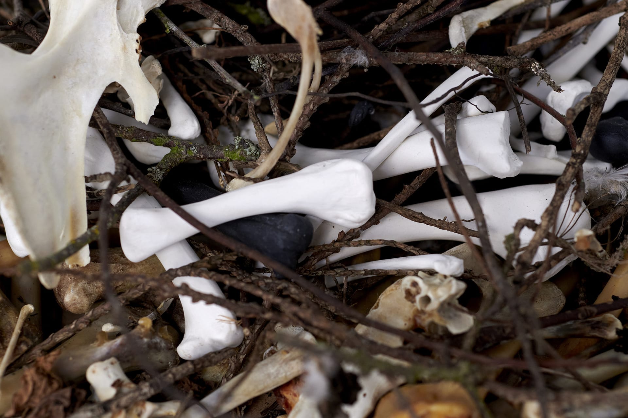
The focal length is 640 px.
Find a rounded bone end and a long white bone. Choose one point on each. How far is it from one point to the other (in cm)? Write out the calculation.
Rounded bone end: pixel (207, 343), depth ≈ 27.2 cm
Long white bone: pixel (408, 153), depth ≈ 29.4 cm
Offset in the image plane ≈ 12.2 cm
Depth offset = 29.4 - 27.2 = 2.2 cm
Straight-line distance = √(offset in the image plane² + depth offset²) = √(12.2² + 2.2²) = 12.4 cm
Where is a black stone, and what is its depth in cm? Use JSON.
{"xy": [254, 227], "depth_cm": 27.8}
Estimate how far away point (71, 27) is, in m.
0.274
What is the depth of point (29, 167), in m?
0.258
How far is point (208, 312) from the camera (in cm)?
27.6
